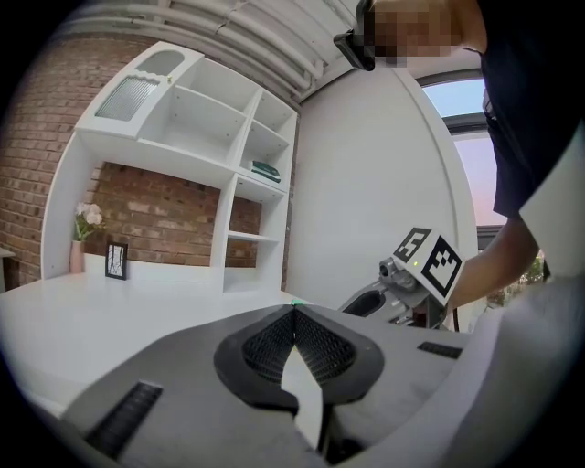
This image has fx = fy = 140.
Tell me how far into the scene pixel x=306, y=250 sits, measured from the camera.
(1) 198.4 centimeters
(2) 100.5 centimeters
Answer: 2
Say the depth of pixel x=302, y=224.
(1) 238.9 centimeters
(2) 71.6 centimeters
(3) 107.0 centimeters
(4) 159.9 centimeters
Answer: 3
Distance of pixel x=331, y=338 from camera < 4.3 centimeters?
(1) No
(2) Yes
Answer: 1
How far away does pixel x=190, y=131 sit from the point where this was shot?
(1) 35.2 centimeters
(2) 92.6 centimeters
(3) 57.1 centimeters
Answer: 3
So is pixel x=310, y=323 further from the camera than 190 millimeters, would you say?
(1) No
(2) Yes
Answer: 1
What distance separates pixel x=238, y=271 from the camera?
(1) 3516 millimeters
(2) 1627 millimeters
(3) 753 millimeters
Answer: 3
